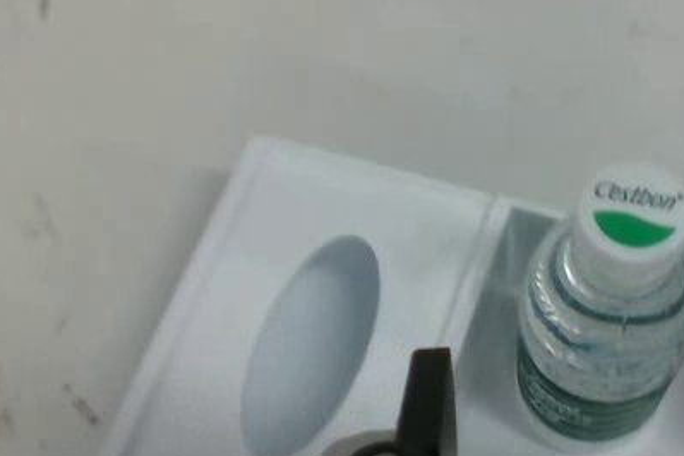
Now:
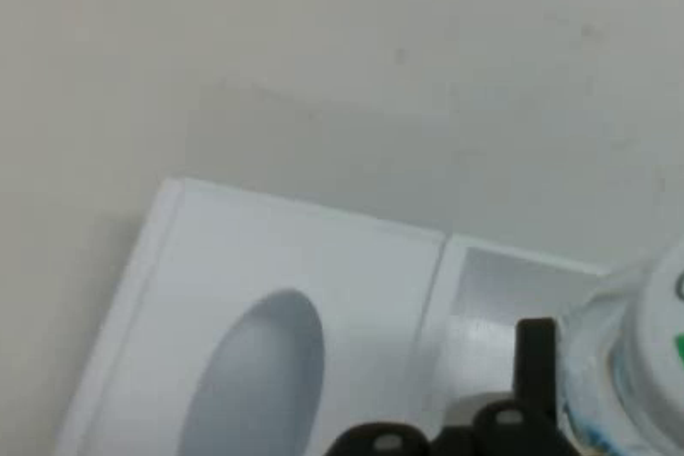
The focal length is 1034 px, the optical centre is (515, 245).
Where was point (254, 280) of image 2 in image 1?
[321, 225]
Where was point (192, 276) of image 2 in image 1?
[268, 219]
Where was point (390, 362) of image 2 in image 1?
[435, 303]
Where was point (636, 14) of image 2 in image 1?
[681, 10]
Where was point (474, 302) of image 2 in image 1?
[514, 261]
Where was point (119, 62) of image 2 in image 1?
[209, 32]
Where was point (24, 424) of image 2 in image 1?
[112, 346]
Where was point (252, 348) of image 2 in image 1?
[316, 285]
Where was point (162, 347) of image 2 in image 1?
[238, 278]
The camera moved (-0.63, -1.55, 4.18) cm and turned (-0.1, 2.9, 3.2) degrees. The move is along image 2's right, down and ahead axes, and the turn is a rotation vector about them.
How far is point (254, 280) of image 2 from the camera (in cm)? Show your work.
Same point in image 1: (321, 225)
Lens distortion: small
Without the rotation = (321, 225) rotated by (0.1, -2.9, -3.2) degrees = (265, 235)
Parallax in y = 235 - 280 = -45 px
Pixels from centre = 235 - 245 = -10 px
Depth = (focal length · move down - pixels from centre · move ahead) / parallax = (1034 · (-1.55) - (-10) · 4.18) / (-45) = (-1602.7 - (-41.8)) / (-45) = -1560.9 / (-45) = 34.7 cm
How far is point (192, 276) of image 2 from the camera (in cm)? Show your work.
Same point in image 1: (268, 219)
Lens distortion: small
Without the rotation = (268, 219) rotated by (0.1, -2.9, -3.2) degrees = (211, 232)
Parallax in y = 232 - 276 = -44 px
Pixels from centre = 232 - 245 = -13 px
Depth = (focal length · move down - pixels from centre · move ahead) / parallax = (1034 · (-1.55) - (-13) · 4.18) / (-44) = (-1602.7 - (-54.34)) / (-44) = -1548.36 / (-44) = 35.2 cm
